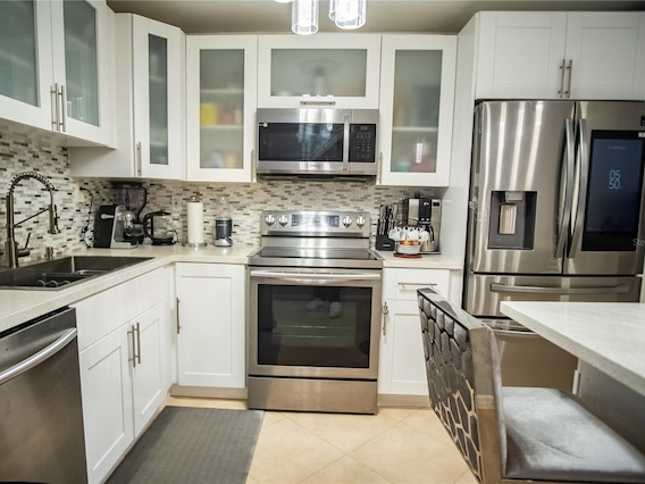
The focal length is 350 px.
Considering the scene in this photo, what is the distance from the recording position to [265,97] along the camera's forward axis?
84.7 inches

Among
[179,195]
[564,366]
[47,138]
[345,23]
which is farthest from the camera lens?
[179,195]

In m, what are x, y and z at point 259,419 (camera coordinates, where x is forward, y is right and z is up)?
(1.94, -0.35, -0.99)

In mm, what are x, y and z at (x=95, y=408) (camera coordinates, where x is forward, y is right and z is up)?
(1274, -843, -618)

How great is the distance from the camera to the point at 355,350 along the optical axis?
2.01 meters

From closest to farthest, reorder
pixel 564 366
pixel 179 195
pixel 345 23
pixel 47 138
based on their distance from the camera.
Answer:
pixel 345 23
pixel 47 138
pixel 564 366
pixel 179 195

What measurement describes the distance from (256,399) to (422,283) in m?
1.17

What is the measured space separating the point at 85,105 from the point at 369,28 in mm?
1751

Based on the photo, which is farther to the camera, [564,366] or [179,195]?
[179,195]

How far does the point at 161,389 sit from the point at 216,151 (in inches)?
56.5

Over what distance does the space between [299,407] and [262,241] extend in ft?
3.53

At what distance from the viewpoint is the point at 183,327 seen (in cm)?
202

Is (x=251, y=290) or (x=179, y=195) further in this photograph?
(x=179, y=195)

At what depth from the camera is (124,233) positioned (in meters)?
2.16

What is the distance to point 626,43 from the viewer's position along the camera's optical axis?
6.33 ft

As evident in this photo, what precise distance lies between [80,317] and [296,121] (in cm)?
151

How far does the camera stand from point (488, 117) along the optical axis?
185cm

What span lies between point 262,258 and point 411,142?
1.18 metres

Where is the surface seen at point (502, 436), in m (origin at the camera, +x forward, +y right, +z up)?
(0.73, 0.37, -0.40)

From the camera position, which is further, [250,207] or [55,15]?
[250,207]

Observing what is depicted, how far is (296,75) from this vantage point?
7.13 ft

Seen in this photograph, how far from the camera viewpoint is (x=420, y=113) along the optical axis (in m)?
2.21

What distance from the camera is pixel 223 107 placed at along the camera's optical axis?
2205 millimetres
